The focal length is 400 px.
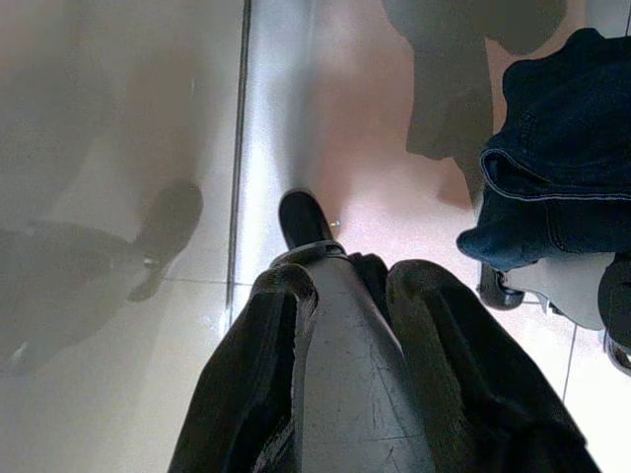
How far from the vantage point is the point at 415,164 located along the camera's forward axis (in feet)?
1.986

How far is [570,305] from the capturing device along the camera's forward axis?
359mm

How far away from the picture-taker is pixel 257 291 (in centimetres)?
8.1

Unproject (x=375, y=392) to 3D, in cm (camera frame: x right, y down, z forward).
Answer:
(1.7, 4.5, 11.7)

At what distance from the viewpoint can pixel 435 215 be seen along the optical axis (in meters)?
0.620

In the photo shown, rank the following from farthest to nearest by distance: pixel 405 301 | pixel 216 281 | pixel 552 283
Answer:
pixel 216 281
pixel 552 283
pixel 405 301

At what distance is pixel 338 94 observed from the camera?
1.916 ft

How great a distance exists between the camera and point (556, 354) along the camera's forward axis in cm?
65.2

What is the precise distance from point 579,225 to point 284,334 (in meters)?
0.291

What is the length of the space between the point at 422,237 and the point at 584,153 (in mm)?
358

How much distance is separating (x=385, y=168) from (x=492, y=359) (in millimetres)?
561

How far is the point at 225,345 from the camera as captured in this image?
7.0 cm

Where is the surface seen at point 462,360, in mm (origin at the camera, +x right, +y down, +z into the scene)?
(23, 20, 65)

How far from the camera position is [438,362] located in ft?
0.230

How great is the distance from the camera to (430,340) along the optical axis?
74 millimetres

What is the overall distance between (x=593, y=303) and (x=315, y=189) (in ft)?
1.274

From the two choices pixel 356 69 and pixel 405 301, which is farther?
pixel 356 69

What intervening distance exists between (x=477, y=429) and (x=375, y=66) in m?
0.588

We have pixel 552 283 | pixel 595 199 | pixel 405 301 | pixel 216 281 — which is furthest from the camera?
pixel 216 281

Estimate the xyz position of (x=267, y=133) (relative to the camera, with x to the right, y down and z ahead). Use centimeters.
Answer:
(-7.4, -15.3, 59.3)

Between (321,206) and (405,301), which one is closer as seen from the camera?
(405,301)

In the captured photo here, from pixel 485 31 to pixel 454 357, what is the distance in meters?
0.630

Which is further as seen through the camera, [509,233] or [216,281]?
[216,281]
